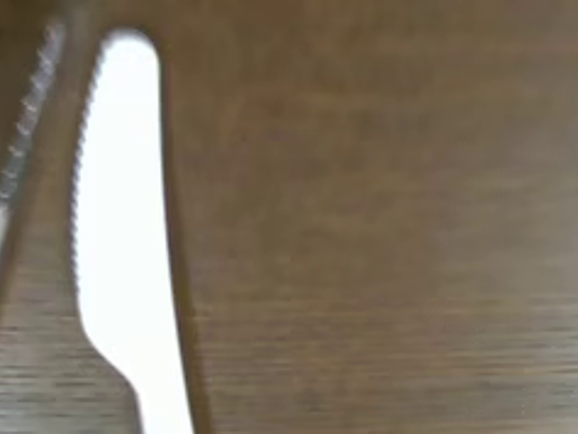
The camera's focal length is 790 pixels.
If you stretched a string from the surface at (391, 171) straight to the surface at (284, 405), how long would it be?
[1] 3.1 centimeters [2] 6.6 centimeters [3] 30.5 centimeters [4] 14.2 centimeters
[2] 6.6 centimeters
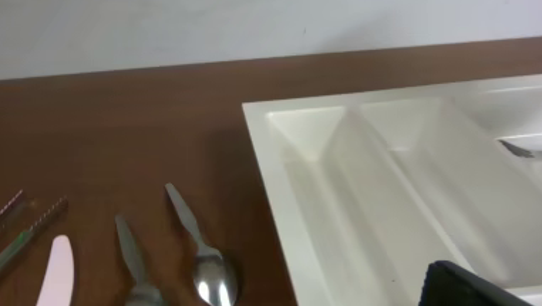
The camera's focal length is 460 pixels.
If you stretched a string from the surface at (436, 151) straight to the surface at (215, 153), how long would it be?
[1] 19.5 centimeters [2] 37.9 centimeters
[1] 19.5 centimeters
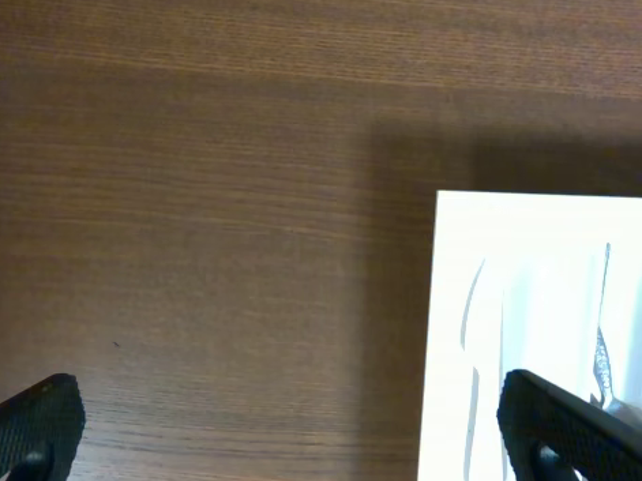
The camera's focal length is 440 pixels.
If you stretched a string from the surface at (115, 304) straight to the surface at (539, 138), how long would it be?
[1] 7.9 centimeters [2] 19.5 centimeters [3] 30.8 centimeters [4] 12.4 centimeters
[3] 30.8 centimeters
